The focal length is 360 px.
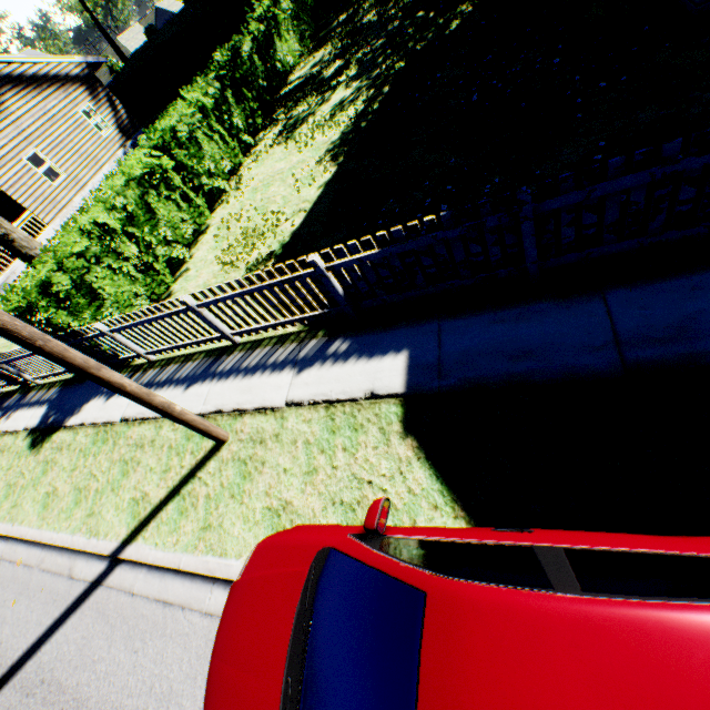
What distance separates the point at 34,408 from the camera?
29.6ft

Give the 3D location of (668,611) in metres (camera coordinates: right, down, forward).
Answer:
(1.19, 0.98, 1.35)

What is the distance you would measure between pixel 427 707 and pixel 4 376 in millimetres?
13324

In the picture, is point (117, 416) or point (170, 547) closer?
point (170, 547)

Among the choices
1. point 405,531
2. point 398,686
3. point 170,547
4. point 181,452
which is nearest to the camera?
point 398,686

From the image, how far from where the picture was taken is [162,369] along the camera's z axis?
718cm

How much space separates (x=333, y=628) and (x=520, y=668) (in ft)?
3.81

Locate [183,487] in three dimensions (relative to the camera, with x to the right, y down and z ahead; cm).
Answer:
(-246, 190, 510)

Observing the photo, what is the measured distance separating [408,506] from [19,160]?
80.4 ft

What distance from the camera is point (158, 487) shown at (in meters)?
5.34

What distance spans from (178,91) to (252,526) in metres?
36.9

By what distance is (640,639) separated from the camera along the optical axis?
4.38 ft

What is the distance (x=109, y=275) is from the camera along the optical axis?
307 inches

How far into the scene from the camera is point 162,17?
253ft

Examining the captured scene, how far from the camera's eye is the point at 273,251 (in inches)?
312

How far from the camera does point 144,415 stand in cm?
657

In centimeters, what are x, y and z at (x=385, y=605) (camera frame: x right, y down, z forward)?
(17, 137, 194)

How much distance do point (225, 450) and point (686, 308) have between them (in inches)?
221

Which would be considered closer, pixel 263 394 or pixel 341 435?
pixel 341 435

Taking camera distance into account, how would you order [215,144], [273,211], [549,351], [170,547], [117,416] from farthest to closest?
1. [215,144]
2. [273,211]
3. [117,416]
4. [170,547]
5. [549,351]

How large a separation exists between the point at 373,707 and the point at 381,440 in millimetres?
2446

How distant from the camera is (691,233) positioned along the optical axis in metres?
3.61

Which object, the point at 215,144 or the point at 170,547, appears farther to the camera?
the point at 215,144
